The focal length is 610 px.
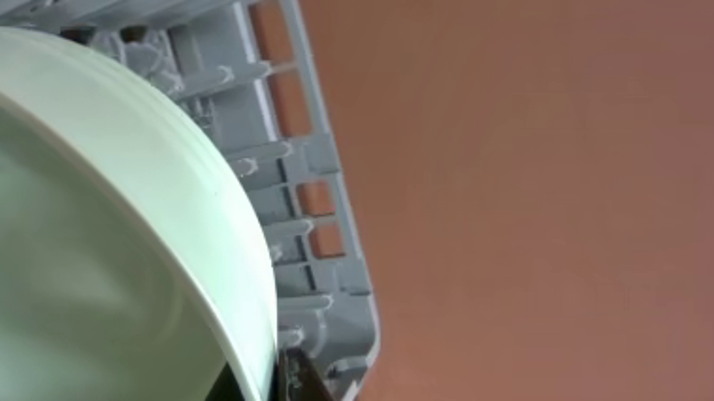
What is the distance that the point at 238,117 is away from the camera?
1.444ft

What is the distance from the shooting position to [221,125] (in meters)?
0.44

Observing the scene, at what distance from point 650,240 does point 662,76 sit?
0.14m

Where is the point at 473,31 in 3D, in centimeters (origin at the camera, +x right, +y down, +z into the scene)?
(10.0, -14.9, 54.5)

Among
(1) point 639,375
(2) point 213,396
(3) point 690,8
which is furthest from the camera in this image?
(1) point 639,375

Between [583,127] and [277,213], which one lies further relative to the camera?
[583,127]

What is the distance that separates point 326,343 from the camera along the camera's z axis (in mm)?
463

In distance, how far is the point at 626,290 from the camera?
569mm

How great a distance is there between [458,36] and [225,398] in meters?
0.52

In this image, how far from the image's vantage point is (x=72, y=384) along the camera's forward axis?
0.454ft

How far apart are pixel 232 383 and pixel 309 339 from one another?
39.1cm

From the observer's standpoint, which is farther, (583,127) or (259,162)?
(583,127)

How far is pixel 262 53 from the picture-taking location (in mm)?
443

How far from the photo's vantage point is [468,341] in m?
0.62

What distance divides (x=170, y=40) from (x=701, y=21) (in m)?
0.41

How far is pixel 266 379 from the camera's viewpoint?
0.08 m

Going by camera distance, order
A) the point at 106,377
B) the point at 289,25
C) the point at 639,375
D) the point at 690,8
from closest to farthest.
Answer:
the point at 106,377 → the point at 289,25 → the point at 690,8 → the point at 639,375

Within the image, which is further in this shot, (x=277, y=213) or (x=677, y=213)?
(x=677, y=213)

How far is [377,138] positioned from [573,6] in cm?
20.0

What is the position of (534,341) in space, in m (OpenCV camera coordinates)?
(0.159, 0.128, 0.601)

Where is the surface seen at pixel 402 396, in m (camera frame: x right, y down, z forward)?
(0.043, 0.198, 0.653)

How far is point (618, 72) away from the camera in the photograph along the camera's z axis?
0.53 m

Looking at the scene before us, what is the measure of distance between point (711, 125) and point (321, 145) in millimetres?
311
